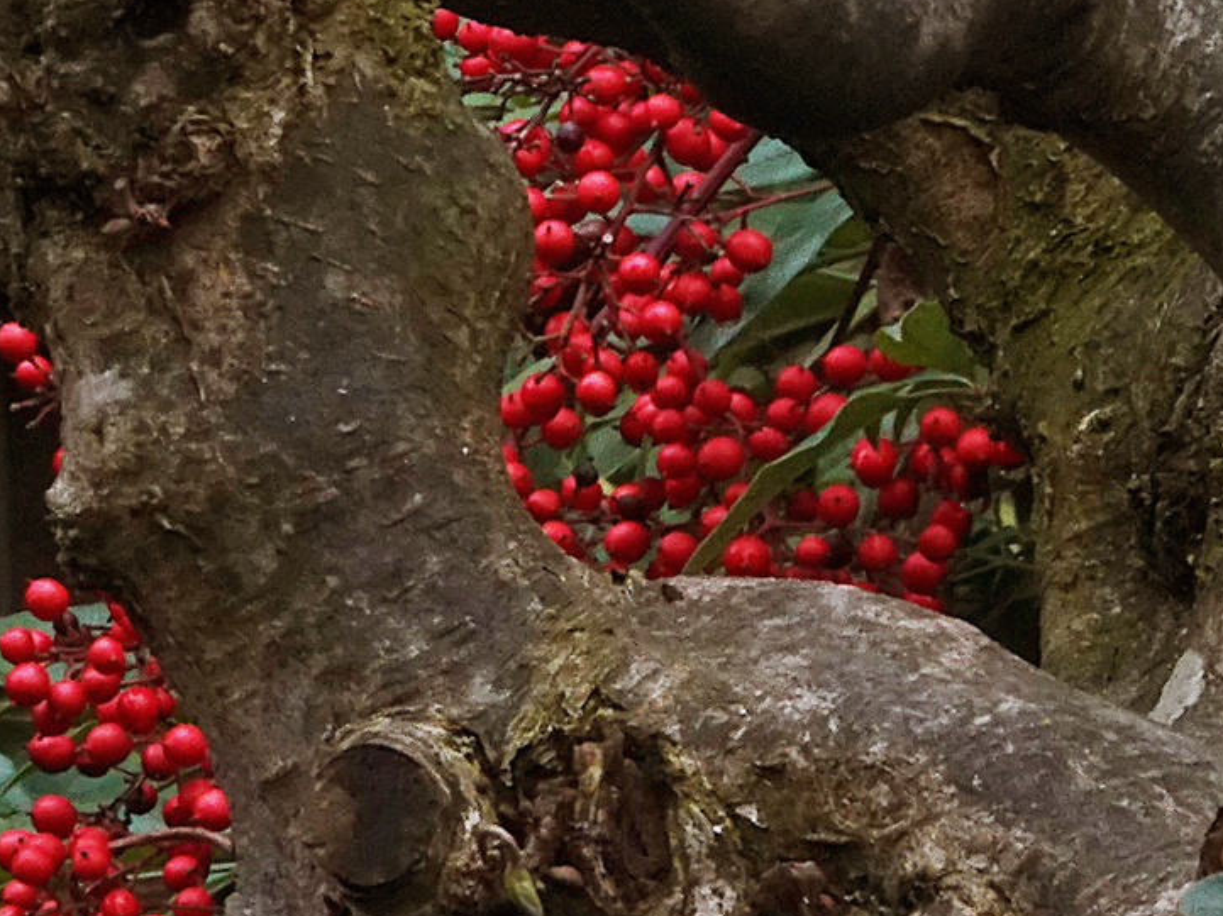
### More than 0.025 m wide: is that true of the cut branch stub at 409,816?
yes

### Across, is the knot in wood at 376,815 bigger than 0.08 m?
no

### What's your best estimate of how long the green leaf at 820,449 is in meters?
roughly 0.10 m

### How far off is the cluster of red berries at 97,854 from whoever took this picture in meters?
roughly 1.36 m

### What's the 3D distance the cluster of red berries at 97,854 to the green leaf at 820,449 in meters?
roughly 0.26 m

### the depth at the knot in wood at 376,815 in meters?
roughly 1.07 m

